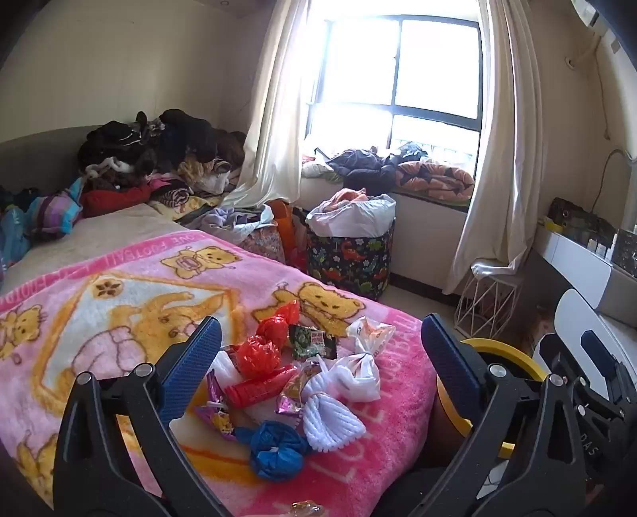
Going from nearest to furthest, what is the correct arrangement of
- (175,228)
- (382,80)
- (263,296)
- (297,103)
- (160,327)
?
1. (160,327)
2. (263,296)
3. (175,228)
4. (297,103)
5. (382,80)

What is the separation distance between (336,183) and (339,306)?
1408 millimetres

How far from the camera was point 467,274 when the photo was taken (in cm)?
129.8

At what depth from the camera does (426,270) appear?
61.00 inches

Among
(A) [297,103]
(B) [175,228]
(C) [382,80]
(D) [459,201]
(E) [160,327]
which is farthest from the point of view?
(C) [382,80]

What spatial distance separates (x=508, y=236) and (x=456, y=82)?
63.93 inches

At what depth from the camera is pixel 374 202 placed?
133.8cm

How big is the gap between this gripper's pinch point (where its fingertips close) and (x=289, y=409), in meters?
0.166

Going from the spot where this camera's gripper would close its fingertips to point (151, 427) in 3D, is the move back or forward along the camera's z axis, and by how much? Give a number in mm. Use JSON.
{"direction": "back", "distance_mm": 91}

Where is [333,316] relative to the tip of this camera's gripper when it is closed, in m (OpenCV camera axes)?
(0.030, 0.090, 0.344)

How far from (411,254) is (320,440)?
5.040 ft

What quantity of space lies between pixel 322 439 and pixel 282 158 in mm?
1860

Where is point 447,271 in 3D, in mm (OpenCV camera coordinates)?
(857, 118, 1462)

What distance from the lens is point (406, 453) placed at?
22.6cm

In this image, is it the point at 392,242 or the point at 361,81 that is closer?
the point at 392,242

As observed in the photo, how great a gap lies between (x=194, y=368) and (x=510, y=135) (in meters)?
1.554

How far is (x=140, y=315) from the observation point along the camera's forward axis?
367mm

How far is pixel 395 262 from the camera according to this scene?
165.0cm

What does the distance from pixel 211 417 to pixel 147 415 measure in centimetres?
22.5

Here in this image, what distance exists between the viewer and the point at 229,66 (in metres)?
2.019

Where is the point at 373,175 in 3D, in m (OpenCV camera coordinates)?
(0.362, -0.514, 1.532)

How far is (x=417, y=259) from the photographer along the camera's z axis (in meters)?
1.561

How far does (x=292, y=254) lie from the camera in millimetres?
1828

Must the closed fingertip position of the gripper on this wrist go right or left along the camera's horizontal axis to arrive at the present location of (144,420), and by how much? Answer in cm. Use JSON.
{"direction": "left", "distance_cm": 4.6}

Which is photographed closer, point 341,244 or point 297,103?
point 341,244

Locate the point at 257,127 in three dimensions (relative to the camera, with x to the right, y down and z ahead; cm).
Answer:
(-48.0, -100.1, 172.9)

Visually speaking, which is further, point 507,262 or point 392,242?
point 392,242
